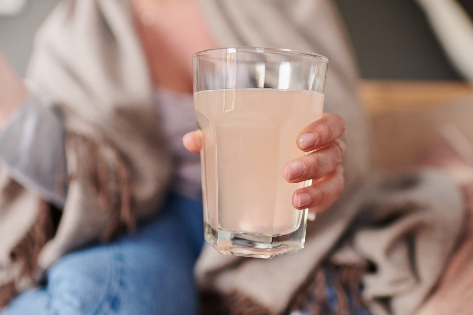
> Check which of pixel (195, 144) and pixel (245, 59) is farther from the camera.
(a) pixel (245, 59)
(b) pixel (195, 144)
b
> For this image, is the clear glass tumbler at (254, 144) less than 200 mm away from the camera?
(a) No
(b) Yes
a
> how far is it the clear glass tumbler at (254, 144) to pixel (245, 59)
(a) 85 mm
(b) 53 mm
b
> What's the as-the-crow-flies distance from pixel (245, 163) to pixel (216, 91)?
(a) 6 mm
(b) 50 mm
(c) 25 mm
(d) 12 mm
b
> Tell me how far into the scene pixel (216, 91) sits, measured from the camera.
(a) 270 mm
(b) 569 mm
a
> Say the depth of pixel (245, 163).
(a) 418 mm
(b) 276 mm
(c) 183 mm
b
